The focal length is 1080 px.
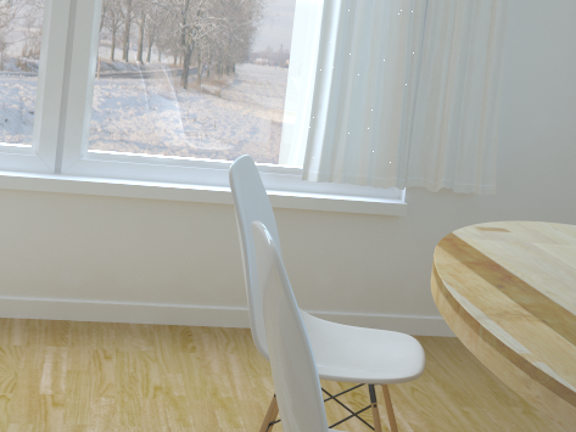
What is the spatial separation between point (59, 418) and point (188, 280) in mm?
1077

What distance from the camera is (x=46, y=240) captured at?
412cm

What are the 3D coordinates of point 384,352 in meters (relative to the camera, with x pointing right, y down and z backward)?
(0.24, 0.33, -2.68)

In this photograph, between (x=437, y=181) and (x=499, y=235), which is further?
(x=437, y=181)

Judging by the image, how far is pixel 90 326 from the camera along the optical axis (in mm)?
4145

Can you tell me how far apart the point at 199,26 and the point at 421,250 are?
4.18ft

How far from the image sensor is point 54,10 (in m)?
4.01

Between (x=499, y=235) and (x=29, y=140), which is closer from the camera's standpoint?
(x=499, y=235)

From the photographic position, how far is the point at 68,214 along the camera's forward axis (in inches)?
162

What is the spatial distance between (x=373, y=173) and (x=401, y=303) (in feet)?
1.96

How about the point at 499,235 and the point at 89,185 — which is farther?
the point at 89,185

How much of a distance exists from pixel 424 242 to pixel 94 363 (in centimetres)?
142

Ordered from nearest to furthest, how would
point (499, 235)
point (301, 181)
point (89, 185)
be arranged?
1. point (499, 235)
2. point (89, 185)
3. point (301, 181)

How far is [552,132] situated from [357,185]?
0.84 metres

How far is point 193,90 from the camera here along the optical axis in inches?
165

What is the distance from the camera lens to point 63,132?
13.7 ft

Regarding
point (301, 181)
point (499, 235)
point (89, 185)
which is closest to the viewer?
point (499, 235)

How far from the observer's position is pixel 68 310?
419 cm

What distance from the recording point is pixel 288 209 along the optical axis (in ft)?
14.0

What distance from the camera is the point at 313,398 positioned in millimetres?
1676

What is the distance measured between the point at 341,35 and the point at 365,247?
2.85 feet

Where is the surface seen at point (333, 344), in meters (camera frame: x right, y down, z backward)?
(0.11, 0.32, -2.72)

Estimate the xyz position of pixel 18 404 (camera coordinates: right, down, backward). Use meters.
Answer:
(-0.80, 0.56, -3.34)
